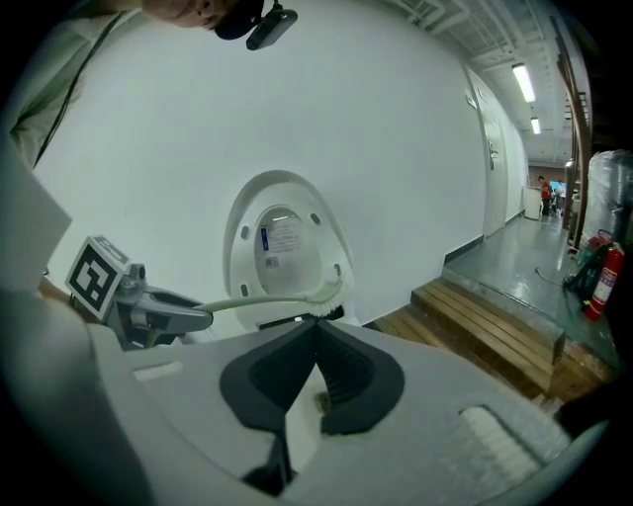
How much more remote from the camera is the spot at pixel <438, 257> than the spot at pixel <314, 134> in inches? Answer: 15.2 inches
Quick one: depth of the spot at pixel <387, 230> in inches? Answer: 28.4 inches
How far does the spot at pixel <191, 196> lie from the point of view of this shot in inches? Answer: 17.7 inches
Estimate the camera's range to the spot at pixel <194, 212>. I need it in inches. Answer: 18.5 inches
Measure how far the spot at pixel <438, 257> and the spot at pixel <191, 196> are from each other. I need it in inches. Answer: 56.3 inches
